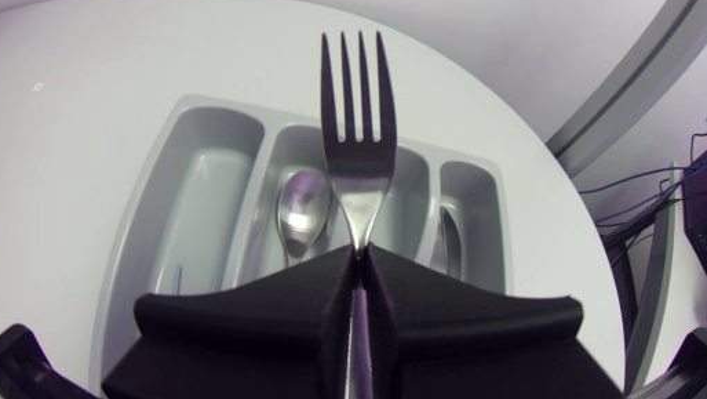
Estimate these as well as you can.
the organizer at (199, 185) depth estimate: 0.253 meters
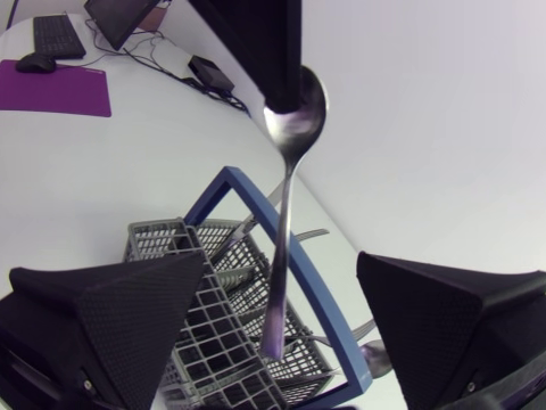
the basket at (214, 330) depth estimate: 0.198 meters
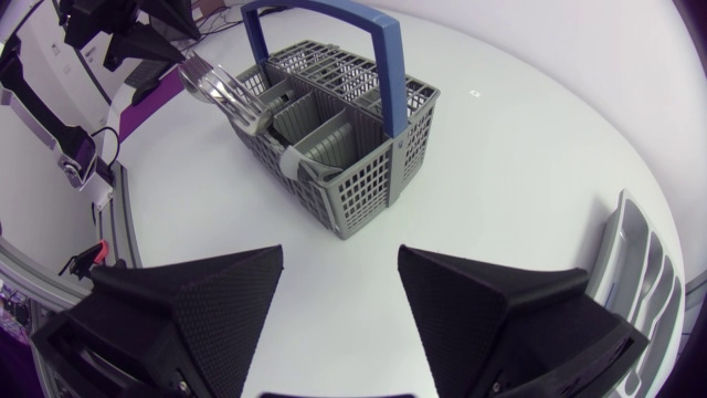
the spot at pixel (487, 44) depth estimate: 0.500 meters
